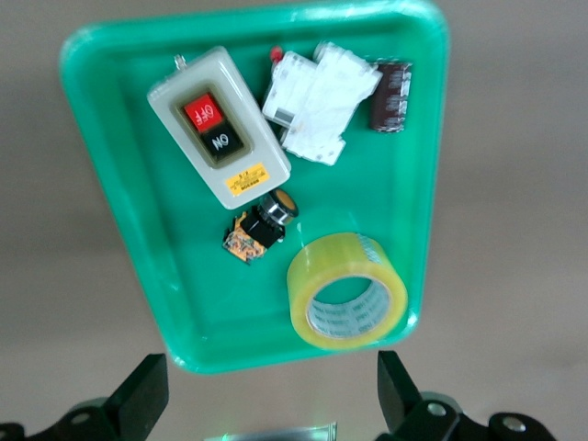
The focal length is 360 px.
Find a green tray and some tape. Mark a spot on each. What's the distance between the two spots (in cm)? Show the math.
Green tray: pixel (219, 308), depth: about 37.6 cm
Tape: pixel (347, 325), depth: about 36.9 cm
Difference in the image plane: about 13.6 cm
Depth difference = 37.6 - 36.9 = 0.7 cm
Total distance = sqrt(difference in the image plane^2 + depth difference^2) = sqrt(13.6^2 + 0.7^2) = 13.6 cm
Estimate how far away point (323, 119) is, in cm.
25.6
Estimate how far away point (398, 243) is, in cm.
35.8
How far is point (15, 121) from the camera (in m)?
0.264
